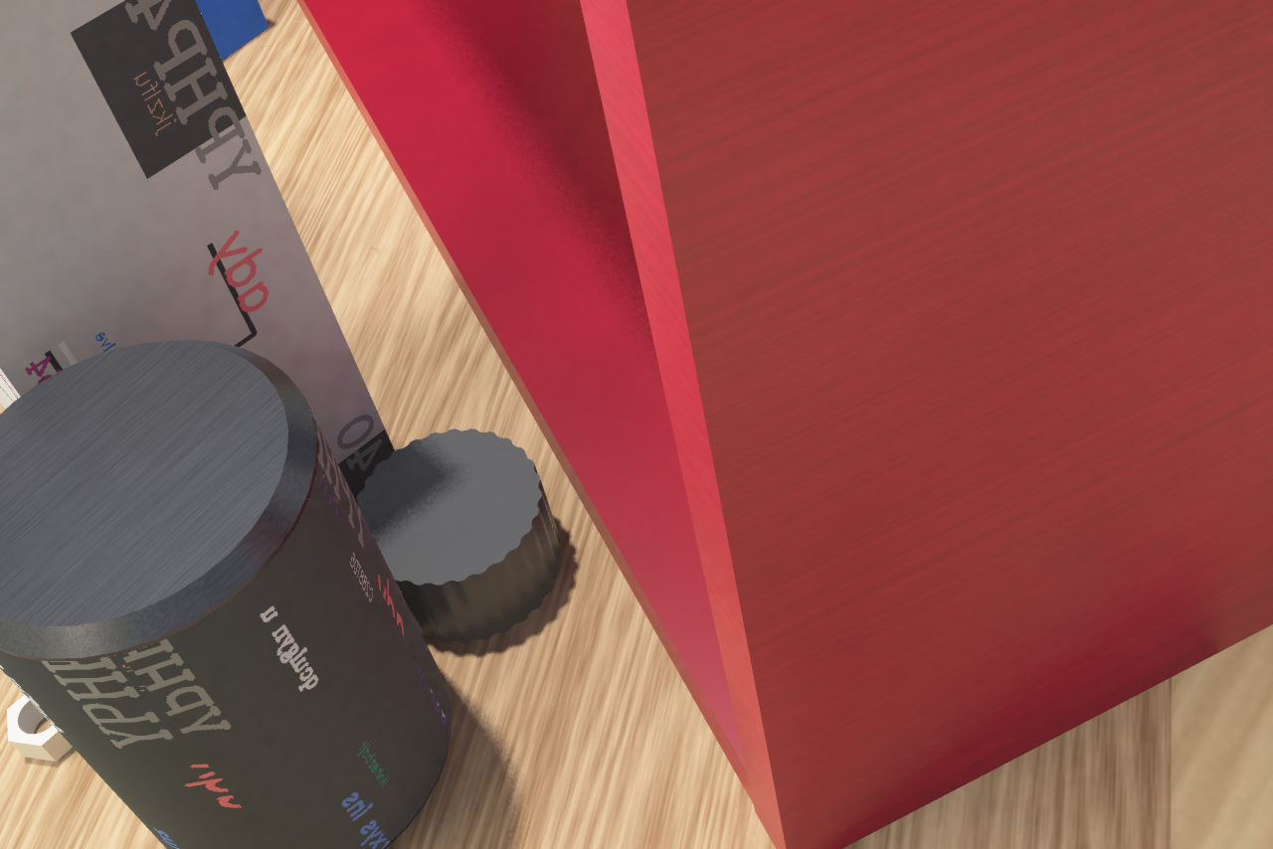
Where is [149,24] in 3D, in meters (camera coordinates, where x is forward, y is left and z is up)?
(0.294, 0.093, 0.077)

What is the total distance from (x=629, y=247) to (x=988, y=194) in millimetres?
238

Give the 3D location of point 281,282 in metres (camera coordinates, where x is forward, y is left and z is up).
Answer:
(0.349, 0.081, 0.032)

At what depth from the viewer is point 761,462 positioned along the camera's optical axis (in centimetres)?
22.3

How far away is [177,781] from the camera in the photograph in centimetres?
29.8

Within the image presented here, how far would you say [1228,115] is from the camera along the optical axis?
215mm

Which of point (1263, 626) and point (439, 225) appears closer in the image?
point (1263, 626)

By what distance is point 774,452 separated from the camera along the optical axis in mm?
223

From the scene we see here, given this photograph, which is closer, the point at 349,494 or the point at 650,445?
the point at 349,494

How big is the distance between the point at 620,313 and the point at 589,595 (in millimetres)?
82

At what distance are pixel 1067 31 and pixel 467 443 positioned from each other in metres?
0.225

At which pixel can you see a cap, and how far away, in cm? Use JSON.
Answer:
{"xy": [463, 533], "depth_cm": 36.8}

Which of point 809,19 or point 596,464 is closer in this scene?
point 809,19

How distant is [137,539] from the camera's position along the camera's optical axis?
0.892 feet

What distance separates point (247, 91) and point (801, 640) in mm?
358

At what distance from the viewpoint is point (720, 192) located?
0.183 metres

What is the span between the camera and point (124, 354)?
30.3 cm

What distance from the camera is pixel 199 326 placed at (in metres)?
0.340
